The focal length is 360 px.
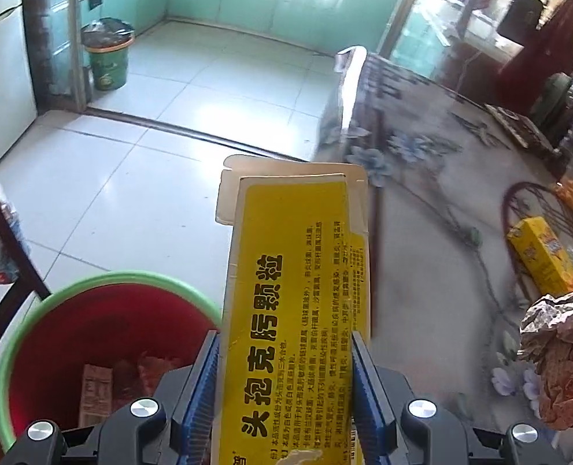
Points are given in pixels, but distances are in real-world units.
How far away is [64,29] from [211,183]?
101.6cm

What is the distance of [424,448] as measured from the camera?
6.3 cm

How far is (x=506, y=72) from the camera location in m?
0.917

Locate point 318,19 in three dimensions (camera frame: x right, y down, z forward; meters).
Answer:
(0.233, -1.540, 2.231)

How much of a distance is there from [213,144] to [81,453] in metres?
1.528

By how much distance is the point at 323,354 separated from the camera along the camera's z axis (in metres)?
0.100

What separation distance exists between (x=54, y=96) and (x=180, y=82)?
0.691 meters

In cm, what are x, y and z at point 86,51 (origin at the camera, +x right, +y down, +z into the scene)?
(-98.5, -91.7, 139.7)

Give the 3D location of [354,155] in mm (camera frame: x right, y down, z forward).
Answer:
(78, -90, 401)

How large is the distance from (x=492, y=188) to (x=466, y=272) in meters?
0.199

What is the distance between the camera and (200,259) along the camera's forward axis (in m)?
1.130

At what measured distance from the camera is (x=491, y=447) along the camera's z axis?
0.063 meters

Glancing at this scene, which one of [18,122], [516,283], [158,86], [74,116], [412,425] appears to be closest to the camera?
[412,425]

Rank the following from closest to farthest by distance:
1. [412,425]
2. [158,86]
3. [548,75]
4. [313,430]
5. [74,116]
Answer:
[412,425] < [313,430] < [548,75] < [74,116] < [158,86]

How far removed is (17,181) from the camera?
1.131m

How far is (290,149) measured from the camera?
158.5cm

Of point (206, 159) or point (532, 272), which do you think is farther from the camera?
point (206, 159)

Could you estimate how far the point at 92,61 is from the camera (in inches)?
57.14

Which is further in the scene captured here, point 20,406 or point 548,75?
point 548,75

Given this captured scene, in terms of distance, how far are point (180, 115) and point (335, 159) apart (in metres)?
1.393

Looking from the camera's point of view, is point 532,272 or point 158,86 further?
point 158,86

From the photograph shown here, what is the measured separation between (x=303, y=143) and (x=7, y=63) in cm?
141.3

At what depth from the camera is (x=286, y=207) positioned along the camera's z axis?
120 mm
